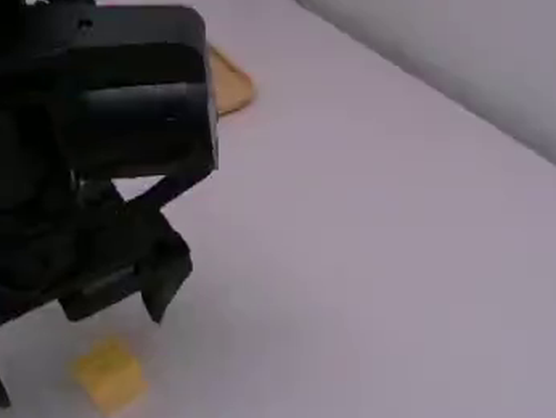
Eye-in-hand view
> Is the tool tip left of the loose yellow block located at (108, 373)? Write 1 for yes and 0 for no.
0
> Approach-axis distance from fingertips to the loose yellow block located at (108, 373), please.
I'd say 20.0 centimeters.
